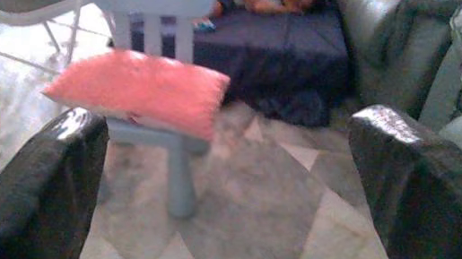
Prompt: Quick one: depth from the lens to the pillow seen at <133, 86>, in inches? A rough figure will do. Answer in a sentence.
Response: In camera coordinates, the pillow seen at <133, 86> has a depth of 34 in.

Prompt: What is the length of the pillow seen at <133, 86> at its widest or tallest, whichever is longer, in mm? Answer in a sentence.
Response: The longest side of the pillow seen at <133, 86> is approximately 402 mm.

